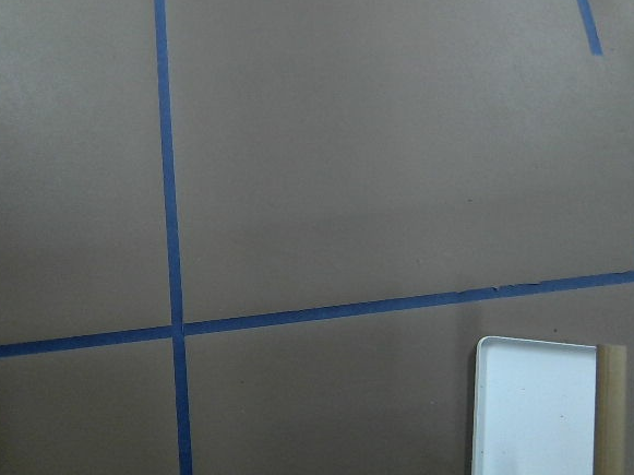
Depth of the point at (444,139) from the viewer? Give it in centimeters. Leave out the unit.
45.4
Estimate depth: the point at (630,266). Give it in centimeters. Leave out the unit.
43.1
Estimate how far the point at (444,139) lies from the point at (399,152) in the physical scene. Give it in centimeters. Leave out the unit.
4.2
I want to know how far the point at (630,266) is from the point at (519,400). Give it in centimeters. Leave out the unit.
15.0
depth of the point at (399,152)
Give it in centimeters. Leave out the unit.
45.1
